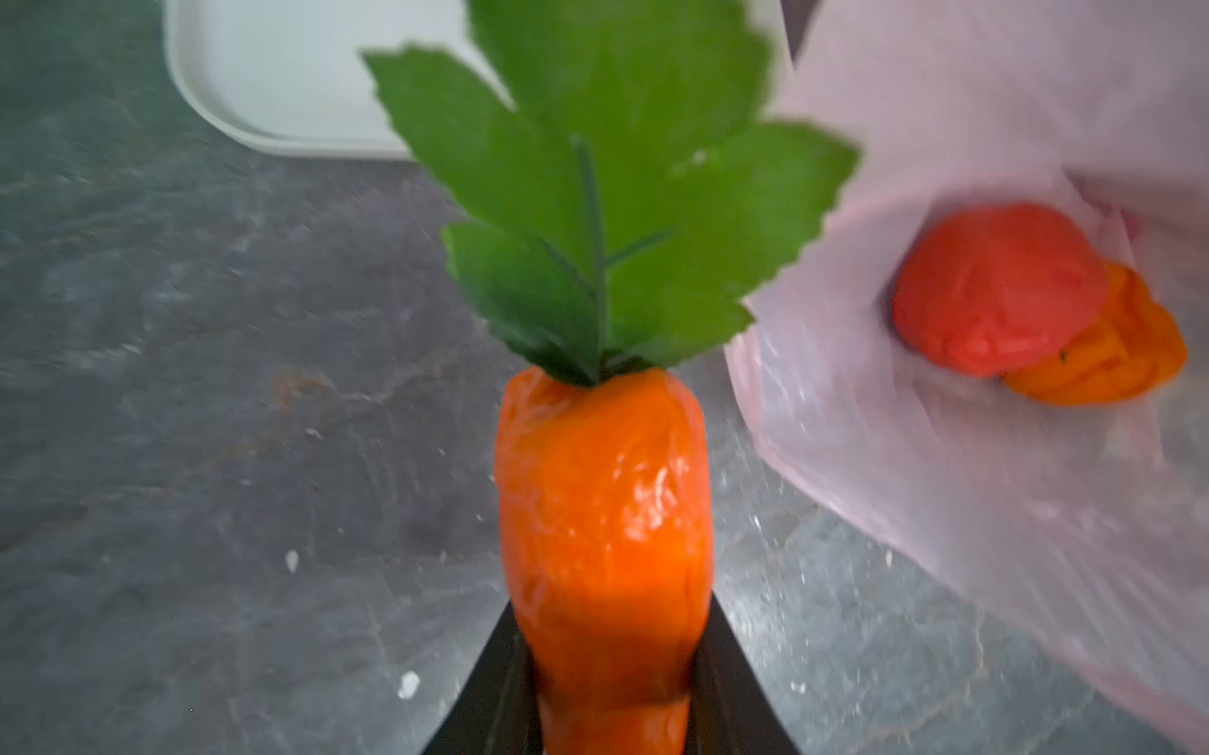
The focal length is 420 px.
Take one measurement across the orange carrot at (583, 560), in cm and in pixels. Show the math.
True span ≈ 3.5 cm
Edge pixels: (503, 562), (713, 559)
Span in pixels = √((713 − 503)² + (562 − 559)²) = 210 px
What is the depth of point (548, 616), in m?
0.066
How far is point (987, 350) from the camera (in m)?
0.193
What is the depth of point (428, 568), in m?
0.161
